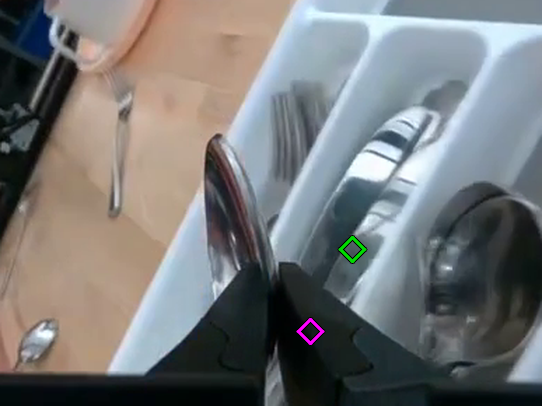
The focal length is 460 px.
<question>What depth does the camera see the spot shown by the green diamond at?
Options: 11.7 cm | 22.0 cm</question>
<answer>22.0 cm</answer>
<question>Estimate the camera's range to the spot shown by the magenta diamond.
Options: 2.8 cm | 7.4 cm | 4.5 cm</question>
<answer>7.4 cm</answer>
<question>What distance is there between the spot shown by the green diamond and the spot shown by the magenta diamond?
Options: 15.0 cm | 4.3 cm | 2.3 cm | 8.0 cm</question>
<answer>15.0 cm</answer>
